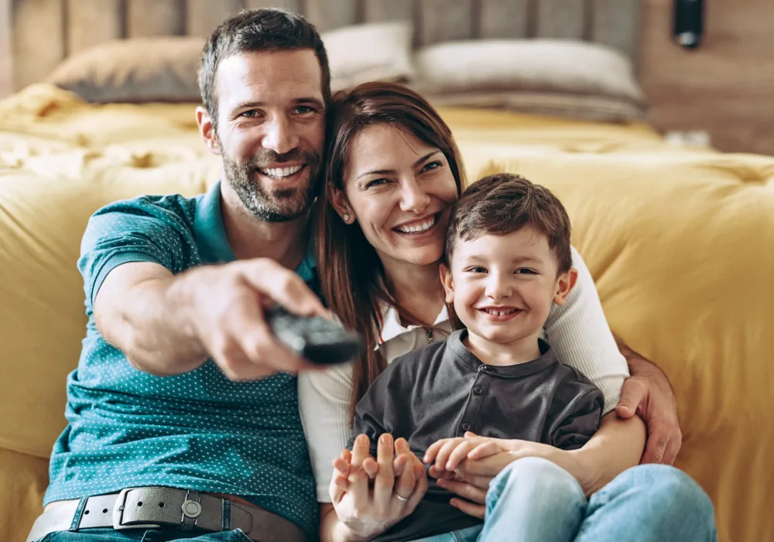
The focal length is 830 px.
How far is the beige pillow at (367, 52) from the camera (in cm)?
298.6
